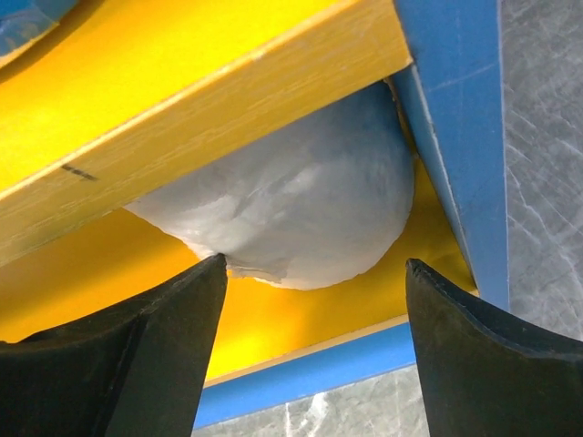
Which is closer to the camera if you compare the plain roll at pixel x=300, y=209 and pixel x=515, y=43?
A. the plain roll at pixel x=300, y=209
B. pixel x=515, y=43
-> A. the plain roll at pixel x=300, y=209
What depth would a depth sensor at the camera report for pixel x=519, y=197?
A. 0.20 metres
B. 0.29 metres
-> B. 0.29 metres
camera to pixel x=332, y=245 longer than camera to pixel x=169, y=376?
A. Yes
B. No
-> A. Yes
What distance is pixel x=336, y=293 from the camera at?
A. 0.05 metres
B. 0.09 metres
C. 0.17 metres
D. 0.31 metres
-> C. 0.17 metres
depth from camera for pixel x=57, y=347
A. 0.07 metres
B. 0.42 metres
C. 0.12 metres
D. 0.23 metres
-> A. 0.07 metres
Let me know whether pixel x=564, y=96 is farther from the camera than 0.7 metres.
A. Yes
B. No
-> B. No
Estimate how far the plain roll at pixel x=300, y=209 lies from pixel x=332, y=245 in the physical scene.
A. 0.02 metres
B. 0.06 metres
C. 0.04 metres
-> A. 0.02 metres
